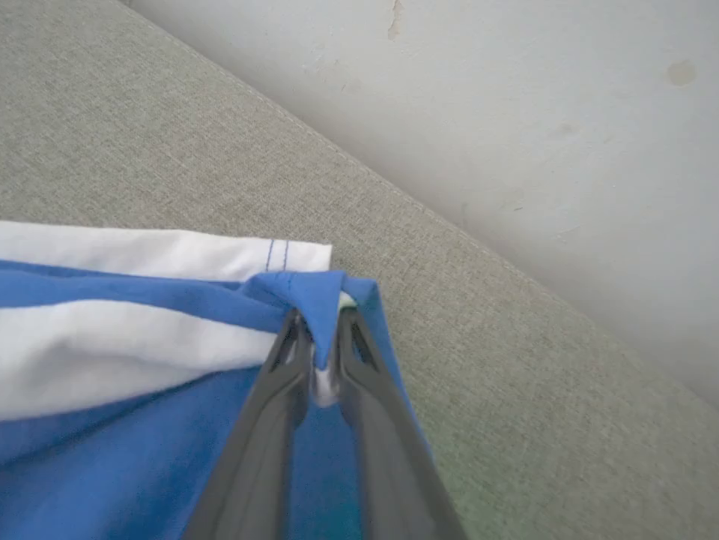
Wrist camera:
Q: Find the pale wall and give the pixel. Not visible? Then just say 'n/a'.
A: 560,112
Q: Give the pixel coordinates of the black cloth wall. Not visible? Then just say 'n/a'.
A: n/a
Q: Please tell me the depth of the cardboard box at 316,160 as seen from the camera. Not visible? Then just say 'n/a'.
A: n/a
